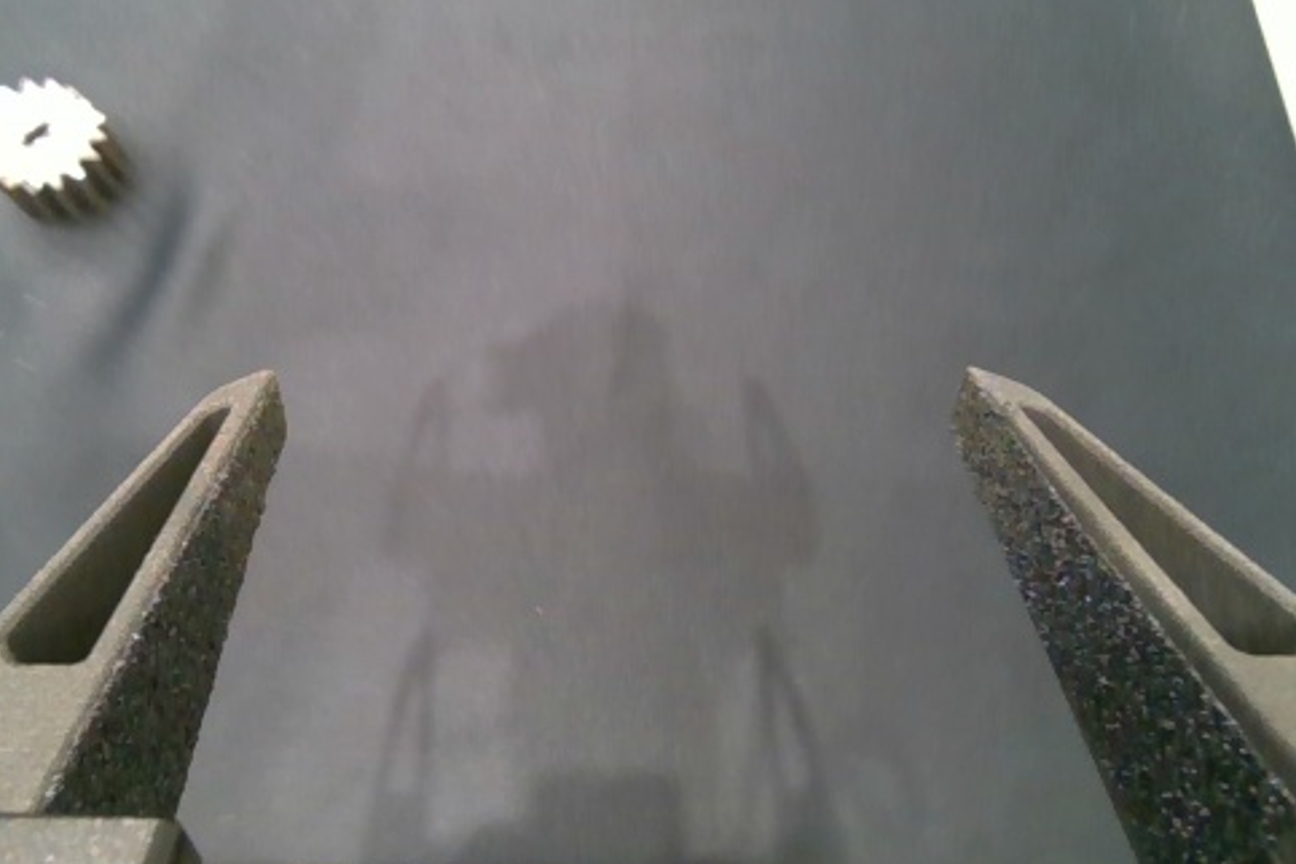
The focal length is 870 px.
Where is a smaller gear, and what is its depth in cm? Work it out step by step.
Location: (46, 151)
Endpoints: (7, 191), (93, 106)
Apparent size = sqrt((93 - 7)**2 + (191 - 106)**2) = 121 px
Physical size ~ 4.0 cm
Depth = focal length * physical size / apparent size = 870 * 4.0 / 121 = 28.8 cm
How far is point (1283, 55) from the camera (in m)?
0.325
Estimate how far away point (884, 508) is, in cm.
26.9
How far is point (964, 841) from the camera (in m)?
0.237
